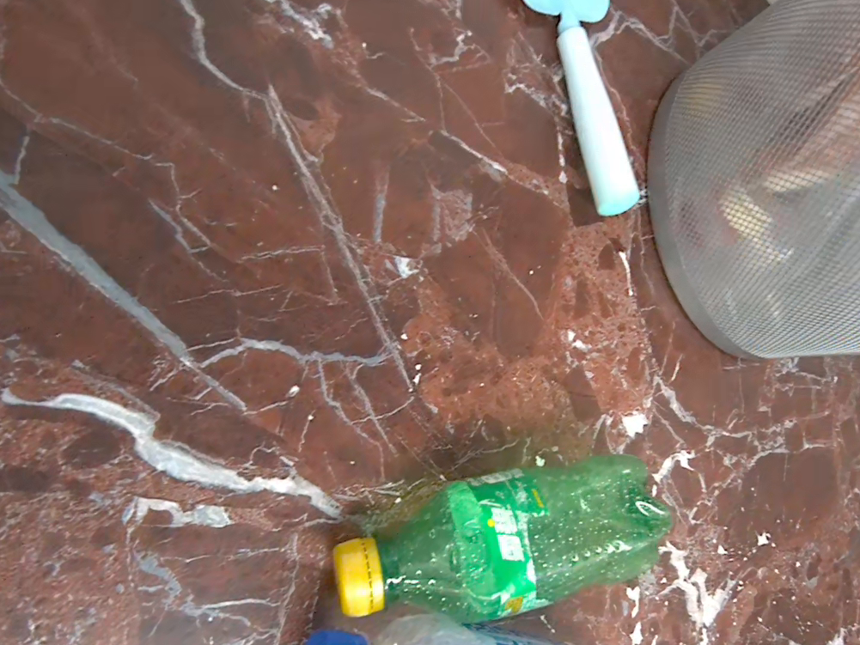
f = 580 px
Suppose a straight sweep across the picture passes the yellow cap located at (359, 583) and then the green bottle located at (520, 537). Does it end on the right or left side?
right

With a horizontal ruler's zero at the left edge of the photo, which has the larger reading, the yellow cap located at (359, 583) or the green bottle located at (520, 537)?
the green bottle

